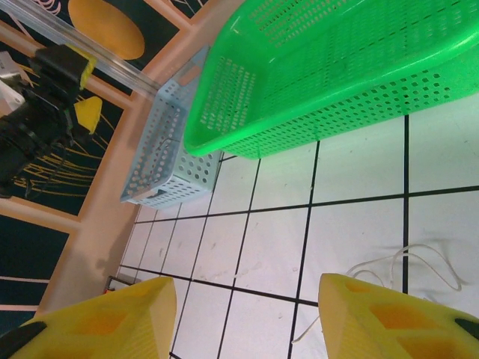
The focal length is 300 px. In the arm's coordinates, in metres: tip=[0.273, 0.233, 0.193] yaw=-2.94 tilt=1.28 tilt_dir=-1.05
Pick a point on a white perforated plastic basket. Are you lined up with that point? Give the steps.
White perforated plastic basket: pixel (177, 168)
Going straight down, the gripper lands at: (453, 356)
Error right in the picture ≈ -0.239 m
Error up in the picture ≈ 0.266 m
Picture right, in the arm's axes = (cos(yaw), sin(yaw)) = (cos(-2.94), sin(-2.94)) = (-0.980, -0.200)
Picture up, in the arm's axes = (-sin(yaw), cos(yaw)) = (0.200, -0.980)
Move = error right * picture right + error up * picture up = -0.239 * (-0.980, -0.200) + 0.266 * (0.200, -0.980) = (0.287, -0.213) m
Goal = tip + move = (0.273, 0.233) + (0.287, -0.213) = (0.560, 0.020) m
Distance to move = sqrt(0.287^2 + (-0.213)^2) = 0.357 m
Lined up (within 0.02 m)? 0.357 >= 0.02, so no
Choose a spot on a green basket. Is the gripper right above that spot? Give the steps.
Green basket: pixel (300, 72)
Going straight down, the gripper lands at: (453, 356)
Error right in the picture ≈ -0.041 m
Error up in the picture ≈ 0.360 m
Picture right, in the arm's axes = (cos(yaw), sin(yaw)) = (cos(-2.94), sin(-2.94)) = (-0.980, -0.200)
Picture up, in the arm's axes = (-sin(yaw), cos(yaw)) = (0.200, -0.980)
Move = error right * picture right + error up * picture up = -0.041 * (-0.980, -0.200) + 0.360 * (0.200, -0.980) = (0.112, -0.345) m
Goal = tip + move = (0.273, 0.233) + (0.112, -0.345) = (0.385, -0.112) m
Distance to move = sqrt(0.112^2 + (-0.345)^2) = 0.363 m
Lined up (within 0.02 m)? 0.363 >= 0.02, so no
